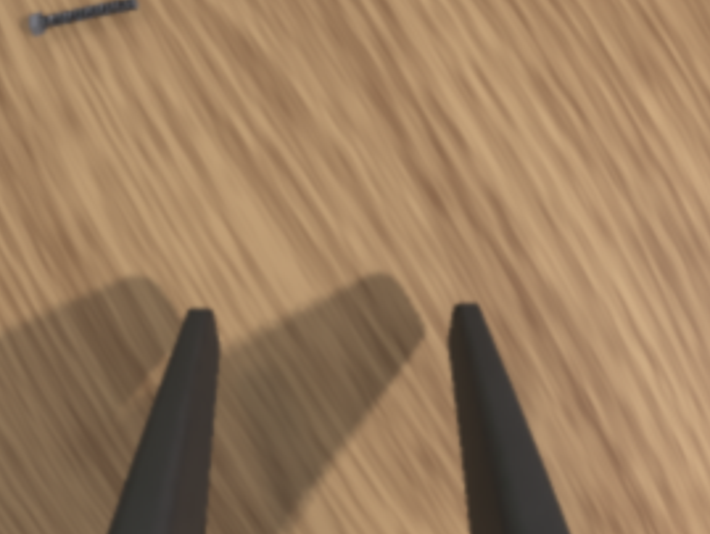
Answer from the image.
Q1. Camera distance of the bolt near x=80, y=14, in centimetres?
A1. 12.5

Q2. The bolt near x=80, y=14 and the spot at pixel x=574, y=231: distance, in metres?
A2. 0.111

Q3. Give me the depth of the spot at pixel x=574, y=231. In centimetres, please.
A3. 13.3

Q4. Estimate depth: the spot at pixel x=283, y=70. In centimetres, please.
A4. 13.0

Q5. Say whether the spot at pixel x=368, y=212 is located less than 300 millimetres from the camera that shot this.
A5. yes

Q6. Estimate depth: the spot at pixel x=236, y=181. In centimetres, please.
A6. 13.1

